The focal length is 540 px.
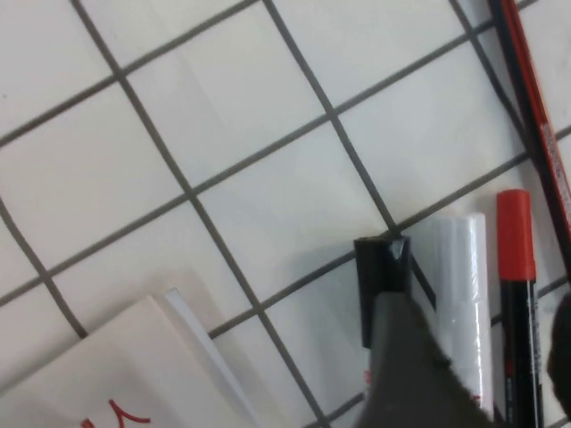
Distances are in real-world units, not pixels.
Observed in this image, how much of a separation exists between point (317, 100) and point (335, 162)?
0.019 meters

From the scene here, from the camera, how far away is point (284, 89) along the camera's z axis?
159 millimetres

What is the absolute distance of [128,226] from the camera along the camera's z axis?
0.520 ft

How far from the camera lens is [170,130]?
0.158 meters

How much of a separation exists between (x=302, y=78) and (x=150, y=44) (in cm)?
4.5

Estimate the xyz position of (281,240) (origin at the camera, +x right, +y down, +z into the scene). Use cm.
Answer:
(0.0, 0.6, 16.1)

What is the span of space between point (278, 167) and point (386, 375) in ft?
0.302

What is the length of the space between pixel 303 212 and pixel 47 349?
0.084 meters

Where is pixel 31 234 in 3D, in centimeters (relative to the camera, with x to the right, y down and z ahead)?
(-7.2, 0.4, 15.7)

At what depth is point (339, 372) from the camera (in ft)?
0.539

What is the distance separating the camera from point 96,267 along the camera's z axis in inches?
6.23

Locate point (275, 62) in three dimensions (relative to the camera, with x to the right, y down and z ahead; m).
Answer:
(-0.001, -0.047, 0.158)

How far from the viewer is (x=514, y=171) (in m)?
0.164

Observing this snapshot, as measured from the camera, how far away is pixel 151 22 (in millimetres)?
156

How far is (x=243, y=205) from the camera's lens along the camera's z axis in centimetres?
16.0

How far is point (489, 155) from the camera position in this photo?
0.163m

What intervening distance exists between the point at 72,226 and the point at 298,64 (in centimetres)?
8.1

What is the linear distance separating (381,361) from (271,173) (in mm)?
87
